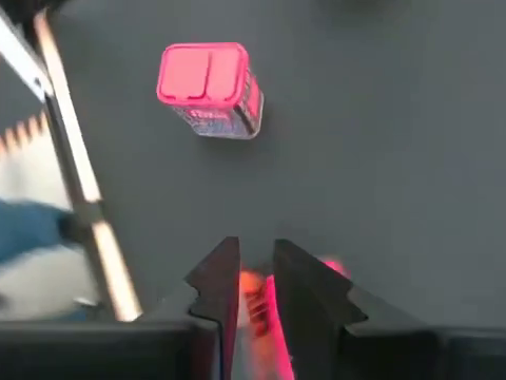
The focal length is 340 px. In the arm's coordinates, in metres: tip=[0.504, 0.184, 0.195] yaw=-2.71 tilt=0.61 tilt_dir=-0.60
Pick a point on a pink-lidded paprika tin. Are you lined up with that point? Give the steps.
Pink-lidded paprika tin: pixel (209, 90)
Where the gripper would land, going straight down: (316, 247)
Error right in the image ~ -0.062 m
Error up in the image ~ 0.111 m
Image right, in the arm's axes = (cos(yaw), sin(yaw)) = (cos(-2.71), sin(-2.71)) = (-0.908, -0.418)
Image up, in the arm's axes = (-sin(yaw), cos(yaw)) = (0.418, -0.908)
Move = error right * image right + error up * image up = -0.062 * (-0.908, -0.418) + 0.111 * (0.418, -0.908) = (0.103, -0.075) m
Target = tip + move = (0.504, 0.184) + (0.103, -0.075) = (0.607, 0.109) m
Length of the move = sqrt(0.103**2 + (-0.075)**2) = 0.127 m
Lined up (within 0.02 m)? 0.127 >= 0.02, so no
